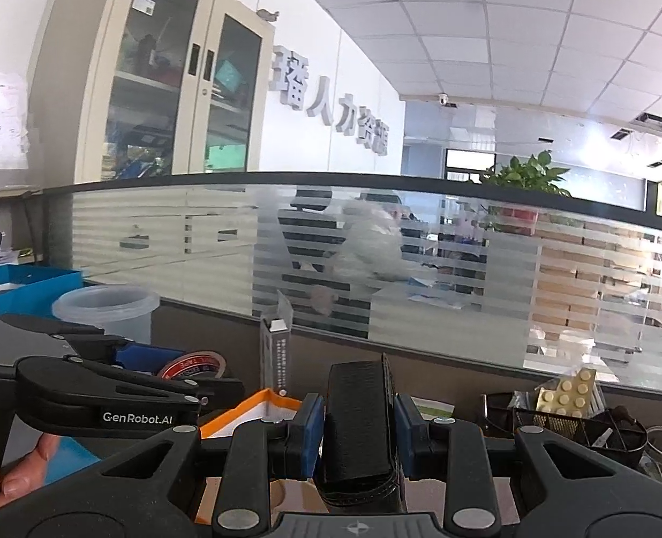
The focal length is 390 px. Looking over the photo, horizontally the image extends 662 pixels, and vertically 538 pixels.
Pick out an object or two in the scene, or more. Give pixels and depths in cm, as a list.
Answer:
- ceiling panels (611, 32): 197.5 cm
- case (359, 424): 11.4 cm

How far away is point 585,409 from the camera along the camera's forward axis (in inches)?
15.02

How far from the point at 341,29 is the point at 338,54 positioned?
0.943 feet

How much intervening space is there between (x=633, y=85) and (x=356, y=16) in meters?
2.604

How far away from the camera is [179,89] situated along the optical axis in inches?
43.11

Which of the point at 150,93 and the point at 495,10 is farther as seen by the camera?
the point at 495,10

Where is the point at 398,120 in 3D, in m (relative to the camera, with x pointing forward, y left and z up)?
(4.658, -0.809, 1.847)

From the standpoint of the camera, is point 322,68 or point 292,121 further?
point 322,68

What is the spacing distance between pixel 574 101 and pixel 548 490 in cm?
479.3

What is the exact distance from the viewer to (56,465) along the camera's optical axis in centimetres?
35.0

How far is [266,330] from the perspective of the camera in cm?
50.9

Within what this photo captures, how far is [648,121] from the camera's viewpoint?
3334 millimetres

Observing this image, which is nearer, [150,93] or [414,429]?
[414,429]

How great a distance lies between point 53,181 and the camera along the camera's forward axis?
84.3cm

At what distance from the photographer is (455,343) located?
0.471m

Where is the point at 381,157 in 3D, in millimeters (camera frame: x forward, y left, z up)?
(4221, -530, 1215)

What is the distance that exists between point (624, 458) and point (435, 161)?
191.64 inches

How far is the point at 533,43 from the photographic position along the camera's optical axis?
2.593m
